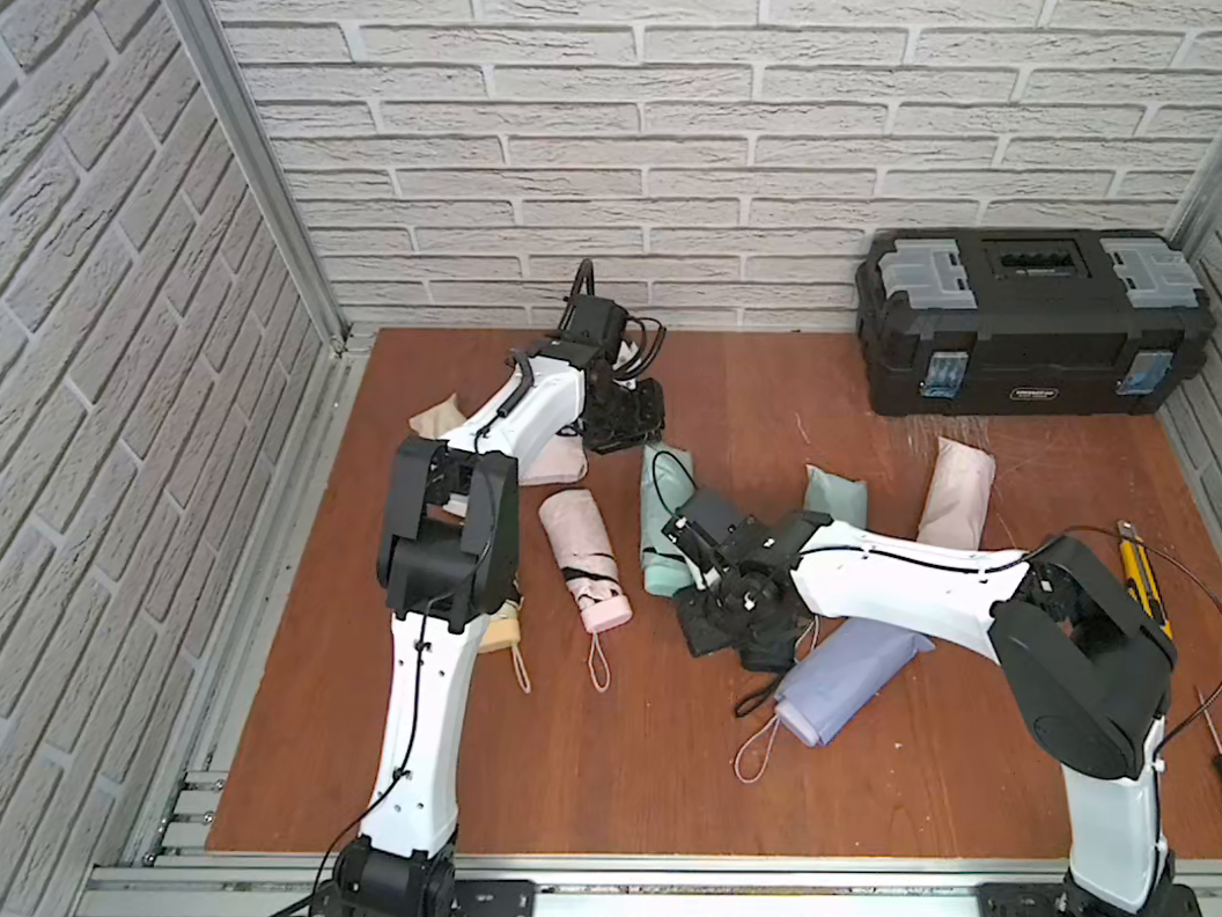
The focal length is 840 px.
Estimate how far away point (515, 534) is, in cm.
64.9
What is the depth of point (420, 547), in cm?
63.5
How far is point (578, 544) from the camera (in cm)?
96.8
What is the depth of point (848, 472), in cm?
107.7
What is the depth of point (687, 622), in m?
0.820
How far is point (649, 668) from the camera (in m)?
0.913
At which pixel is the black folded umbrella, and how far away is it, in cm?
(751, 704), 88.4 cm
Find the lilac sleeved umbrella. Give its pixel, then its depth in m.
(852, 665), 0.889 m
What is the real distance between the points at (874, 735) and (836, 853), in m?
0.121
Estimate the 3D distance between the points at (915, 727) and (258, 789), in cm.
66.9
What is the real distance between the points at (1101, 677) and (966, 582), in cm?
9.6
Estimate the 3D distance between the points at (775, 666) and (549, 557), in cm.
28.9
